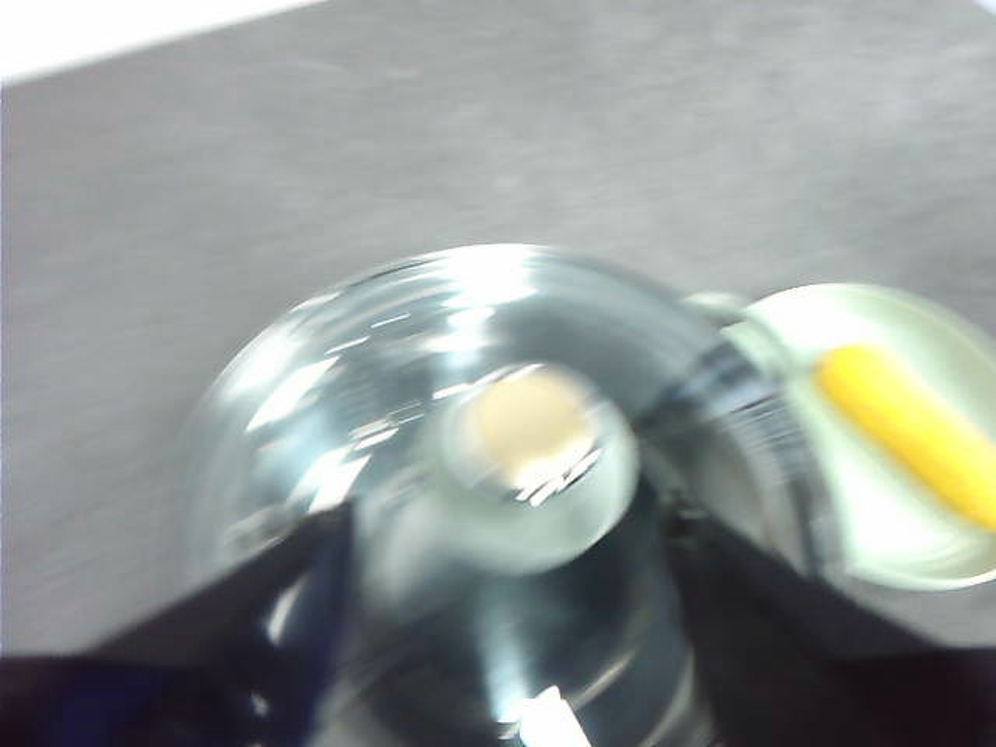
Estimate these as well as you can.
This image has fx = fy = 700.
forward reach from the gripper tips to the corn (millimeters) = 248
the corn left or right of hand = right
